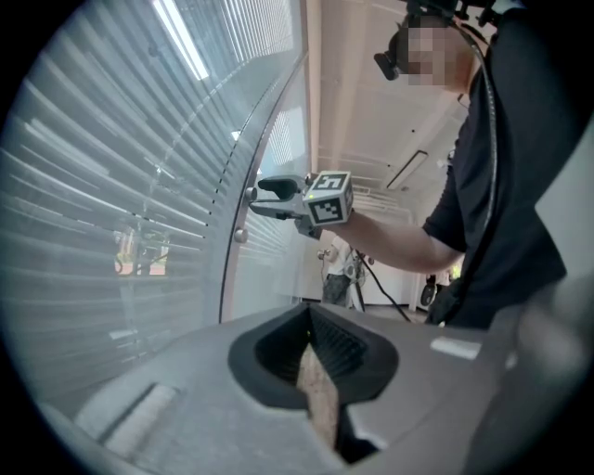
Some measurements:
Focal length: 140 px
Find how much deeper the knob at (241, 237) is than the spot at pixel (184, 187) in this image.
A. 111 mm
B. 244 mm
A
Does the spot at pixel (223, 211) appear closer to the camera than the spot at pixel (368, 170) in this picture?
A. Yes
B. No
A
Out of the spot at pixel (380, 157) and the spot at pixel (262, 142), which one is the farther away?
A. the spot at pixel (380, 157)
B. the spot at pixel (262, 142)
A
Check: the spot at pixel (283, 112) nearer than 850 mm to camera?
A. No
B. Yes
B
Please estimate how far the spot at pixel (283, 112) lies from the knob at (241, 237).
A. 560 mm
B. 387 mm
A
